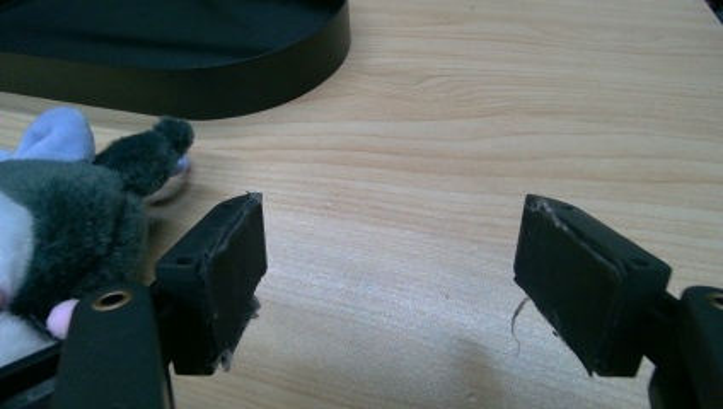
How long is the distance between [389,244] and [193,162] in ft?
0.336

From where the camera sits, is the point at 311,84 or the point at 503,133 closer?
the point at 503,133

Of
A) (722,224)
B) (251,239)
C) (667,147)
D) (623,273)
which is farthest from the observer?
(667,147)

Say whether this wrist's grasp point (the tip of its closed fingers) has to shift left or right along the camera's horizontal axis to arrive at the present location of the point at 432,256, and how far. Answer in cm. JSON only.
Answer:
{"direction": "right", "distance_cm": 1.8}

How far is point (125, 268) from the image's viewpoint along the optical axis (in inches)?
4.45

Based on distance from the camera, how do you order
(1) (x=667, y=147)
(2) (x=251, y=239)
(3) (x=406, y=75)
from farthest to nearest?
(3) (x=406, y=75) > (1) (x=667, y=147) > (2) (x=251, y=239)

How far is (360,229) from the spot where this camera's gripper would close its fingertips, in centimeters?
3.7

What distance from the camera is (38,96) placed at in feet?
0.698

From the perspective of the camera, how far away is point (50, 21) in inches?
10.52

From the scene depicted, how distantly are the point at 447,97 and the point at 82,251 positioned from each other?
6.76 inches

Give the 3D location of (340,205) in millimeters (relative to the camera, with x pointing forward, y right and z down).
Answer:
(156, -9, 1)

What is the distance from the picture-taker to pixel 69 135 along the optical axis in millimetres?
121

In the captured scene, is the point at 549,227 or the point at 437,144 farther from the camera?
the point at 437,144

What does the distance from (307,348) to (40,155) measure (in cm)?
10.4

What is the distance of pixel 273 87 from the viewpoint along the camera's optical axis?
19.0cm

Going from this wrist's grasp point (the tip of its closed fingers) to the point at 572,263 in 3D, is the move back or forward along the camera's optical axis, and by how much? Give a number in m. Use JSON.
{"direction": "back", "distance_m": 0.037}

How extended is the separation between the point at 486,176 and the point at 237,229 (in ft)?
0.386

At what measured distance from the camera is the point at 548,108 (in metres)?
0.190

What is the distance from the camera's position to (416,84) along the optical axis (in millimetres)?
207

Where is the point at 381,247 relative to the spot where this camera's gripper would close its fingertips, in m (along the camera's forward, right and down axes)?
(0.030, -0.001, 0.010)

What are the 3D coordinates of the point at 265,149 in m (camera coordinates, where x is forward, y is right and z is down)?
(0.179, -0.046, -0.027)

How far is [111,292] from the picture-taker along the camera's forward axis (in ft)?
0.213

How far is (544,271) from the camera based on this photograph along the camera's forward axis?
8.5 centimetres

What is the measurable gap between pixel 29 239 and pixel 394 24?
0.757 ft

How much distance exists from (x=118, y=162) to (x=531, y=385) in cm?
15.0

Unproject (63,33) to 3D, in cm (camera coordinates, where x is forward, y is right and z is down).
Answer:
(25.5, -20.6, -11.9)
